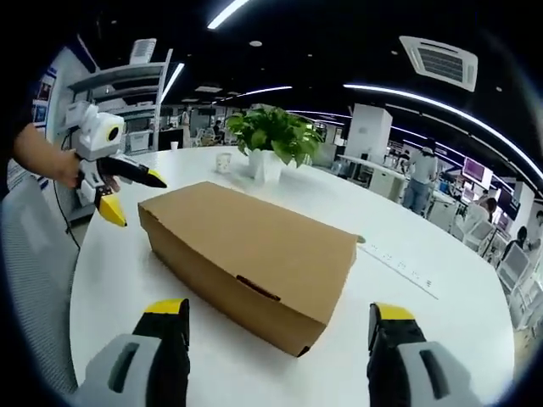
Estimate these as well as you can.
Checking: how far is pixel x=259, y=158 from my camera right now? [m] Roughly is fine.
0.65 metres.

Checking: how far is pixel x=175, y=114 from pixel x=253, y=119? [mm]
6728 millimetres.

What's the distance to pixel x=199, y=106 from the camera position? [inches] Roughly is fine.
207 inches.

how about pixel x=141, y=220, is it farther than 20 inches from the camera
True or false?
False.

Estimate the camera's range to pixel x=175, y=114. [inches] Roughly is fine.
195 inches.

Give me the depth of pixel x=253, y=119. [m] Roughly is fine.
0.58 metres.

